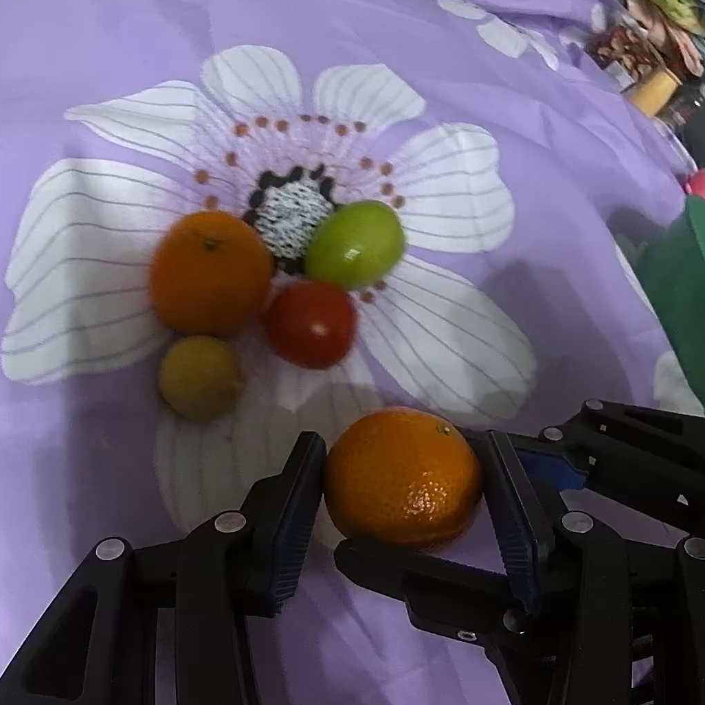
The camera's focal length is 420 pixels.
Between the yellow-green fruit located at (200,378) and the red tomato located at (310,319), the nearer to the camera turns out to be the yellow-green fruit.
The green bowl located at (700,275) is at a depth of 20.7cm.
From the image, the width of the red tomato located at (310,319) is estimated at 3.1cm.
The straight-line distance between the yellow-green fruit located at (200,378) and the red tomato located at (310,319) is 4.2cm.
